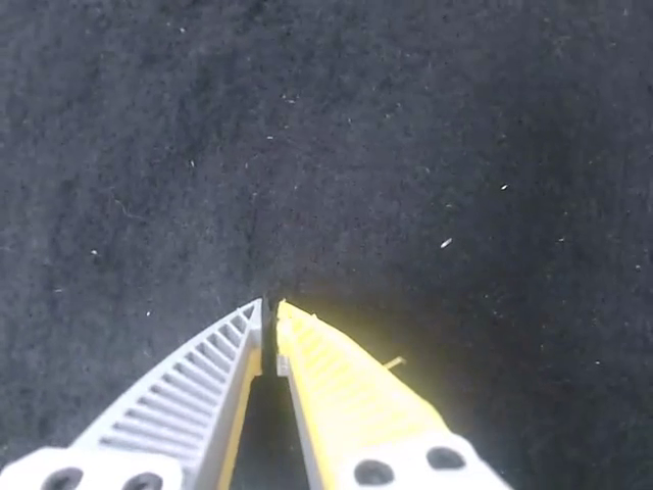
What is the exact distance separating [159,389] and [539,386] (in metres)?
0.107

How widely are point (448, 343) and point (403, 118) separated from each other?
0.068 meters

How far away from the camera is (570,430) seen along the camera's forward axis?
13.7cm

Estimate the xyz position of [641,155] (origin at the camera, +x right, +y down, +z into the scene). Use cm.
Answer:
(10.2, -2.6, 14.5)

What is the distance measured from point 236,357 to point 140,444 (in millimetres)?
30

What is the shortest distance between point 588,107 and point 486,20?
0.136 ft

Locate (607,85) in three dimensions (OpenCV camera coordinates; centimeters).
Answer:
(9.2, -4.8, 14.6)

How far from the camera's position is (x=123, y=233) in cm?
13.3

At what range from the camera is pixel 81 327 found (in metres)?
0.131

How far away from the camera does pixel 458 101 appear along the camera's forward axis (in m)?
0.142

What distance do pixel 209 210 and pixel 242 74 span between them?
4.2 centimetres

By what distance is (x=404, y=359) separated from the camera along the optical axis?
0.135 meters

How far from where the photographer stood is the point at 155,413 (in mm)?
87

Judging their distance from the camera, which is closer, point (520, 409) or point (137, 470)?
point (137, 470)

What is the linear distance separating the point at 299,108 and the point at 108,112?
0.055 metres

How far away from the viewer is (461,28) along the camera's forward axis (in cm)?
14.4

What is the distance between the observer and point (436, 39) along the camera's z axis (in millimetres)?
143

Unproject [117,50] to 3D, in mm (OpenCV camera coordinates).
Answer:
(-57, -55, 135)

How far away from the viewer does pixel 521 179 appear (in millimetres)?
141
